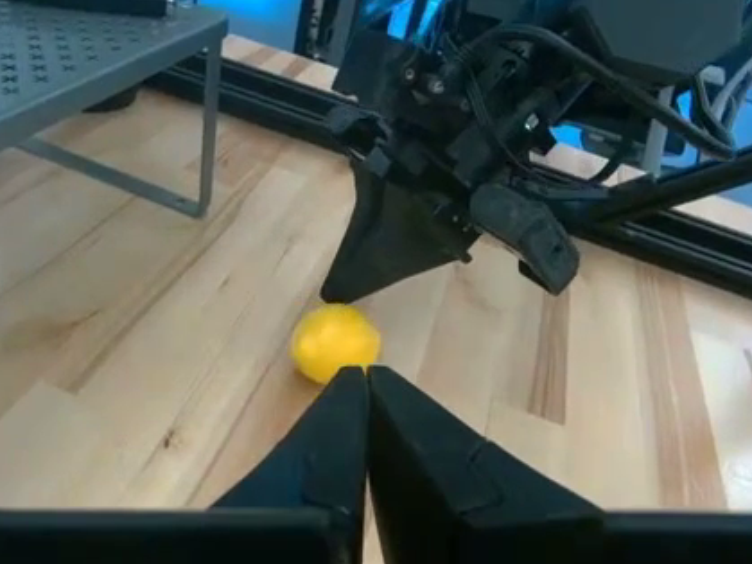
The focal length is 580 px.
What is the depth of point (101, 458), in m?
0.264
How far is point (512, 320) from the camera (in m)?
0.392
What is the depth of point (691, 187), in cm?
43.5
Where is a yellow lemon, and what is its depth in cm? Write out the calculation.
Position in the image: (338, 336)
Edges: (293, 357), (372, 325)
Size in the image = sqrt((372 - 293)**2 + (357 - 325)**2) = 85 px
True size ~ 4.6 cm
Depth = focal length * true size / size in the image = 580 * 4.6 / 85 = 31.4 cm
